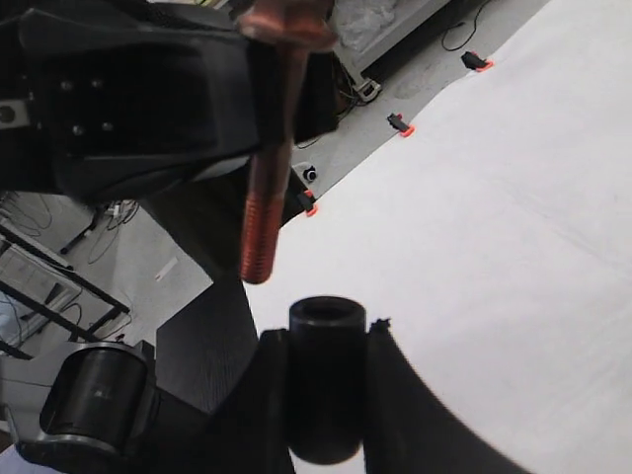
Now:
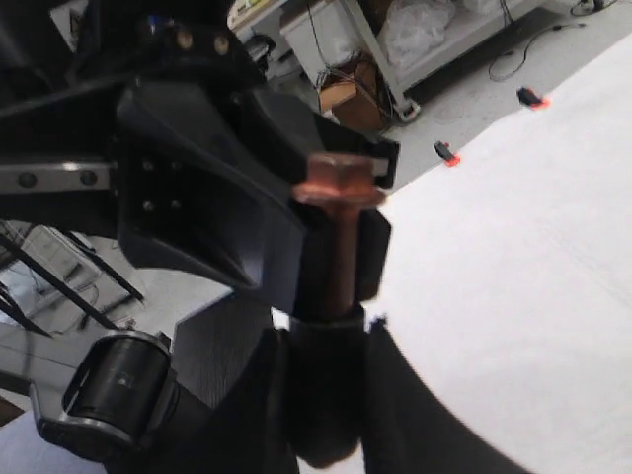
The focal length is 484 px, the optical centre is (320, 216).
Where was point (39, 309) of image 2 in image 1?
[26, 336]
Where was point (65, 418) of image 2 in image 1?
[44, 437]
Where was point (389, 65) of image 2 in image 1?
[344, 48]
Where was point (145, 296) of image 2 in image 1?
[131, 308]
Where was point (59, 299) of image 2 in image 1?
[43, 323]
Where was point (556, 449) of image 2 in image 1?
[530, 395]
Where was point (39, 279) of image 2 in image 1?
[18, 305]
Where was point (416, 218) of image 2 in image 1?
[378, 192]
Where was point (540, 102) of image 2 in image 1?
[485, 63]
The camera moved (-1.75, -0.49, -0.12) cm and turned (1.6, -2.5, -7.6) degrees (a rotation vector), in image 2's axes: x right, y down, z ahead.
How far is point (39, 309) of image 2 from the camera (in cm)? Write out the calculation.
Match in image 1: (26, 336)
Lens distortion: small
Corrected for the turn = (26, 336) rotated by (-1.6, 2.5, 7.6) degrees = (39, 309)
Shift in x = 39 - 39 = 0 px, too small to triangulate
Depth by eye ≈ 319.3 cm
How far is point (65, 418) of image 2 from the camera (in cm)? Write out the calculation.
Match in image 1: (44, 437)
Lens distortion: small
Corrected for the turn = (44, 437) rotated by (-1.6, 2.5, 7.6) degrees = (41, 411)
Shift in x = 41 - 65 = -24 px
Pixels from centre = 41 - 320 = -279 px
Depth = (focal length * move right - pixels from centre * move ahead) / shift = (484 * (-1.75) - (-279) * (-0.12)) / (-24) = (-847 - 33.48) / (-24) = -880.48 / (-24) = 36.7 cm
